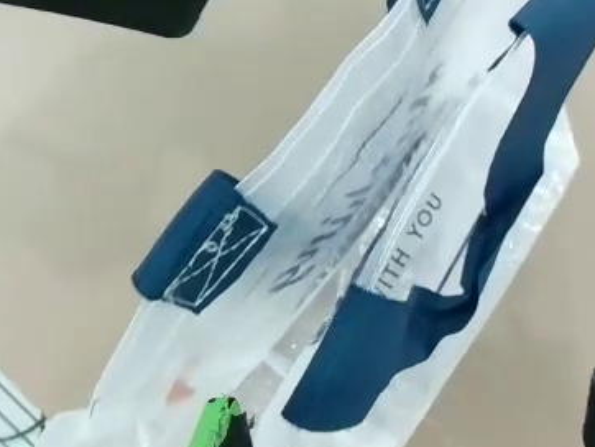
(1) Length of the straight line joining the spot at (124, 170) and the spot at (2, 267) (m)?
Solution: Somewhere around 0.145 metres.
(2) what depth is the spot at (250, 142) at
In m, please.
Solution: Maybe 0.461 metres.
(3) Camera-to-spot at (84, 355) range (m)?
Solution: Looks like 0.450 metres.
(4) What's the depth of the spot at (179, 84) in this frame (m)?
Solution: About 0.494 metres.
(5) Range to the spot at (2, 267) (m)?
Solution: I'd say 0.493 metres.
(6) Work out how far the spot at (68, 257) is from the camera's viewpoint. In m, please.
Solution: Maybe 0.477 metres.
